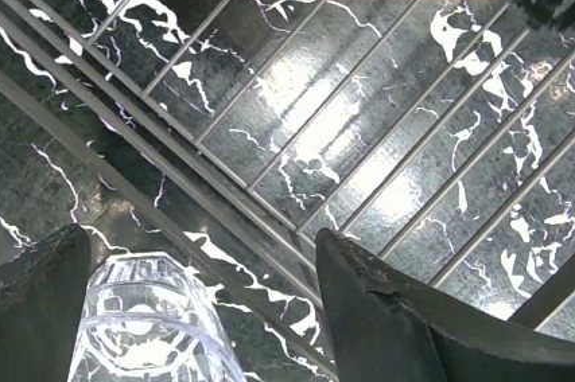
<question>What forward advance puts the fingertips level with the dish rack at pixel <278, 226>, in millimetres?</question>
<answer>65</answer>
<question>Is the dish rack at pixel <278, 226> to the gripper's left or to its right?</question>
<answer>right</answer>
